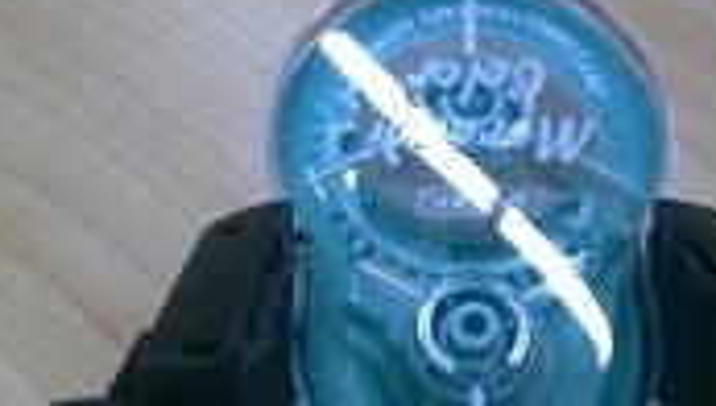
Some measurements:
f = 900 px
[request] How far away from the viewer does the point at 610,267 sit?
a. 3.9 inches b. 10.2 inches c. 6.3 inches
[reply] a
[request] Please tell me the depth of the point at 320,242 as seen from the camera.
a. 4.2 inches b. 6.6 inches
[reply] a
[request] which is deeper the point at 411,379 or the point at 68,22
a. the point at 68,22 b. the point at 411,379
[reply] a
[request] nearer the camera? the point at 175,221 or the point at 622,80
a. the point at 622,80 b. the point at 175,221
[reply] a
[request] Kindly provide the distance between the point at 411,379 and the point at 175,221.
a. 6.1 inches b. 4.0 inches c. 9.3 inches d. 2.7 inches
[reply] b
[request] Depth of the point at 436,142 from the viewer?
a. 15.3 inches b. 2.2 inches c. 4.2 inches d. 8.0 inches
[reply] c
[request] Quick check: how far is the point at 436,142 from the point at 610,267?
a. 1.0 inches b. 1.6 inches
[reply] a
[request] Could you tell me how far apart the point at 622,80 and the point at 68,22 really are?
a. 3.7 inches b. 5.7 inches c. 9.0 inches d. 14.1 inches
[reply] b
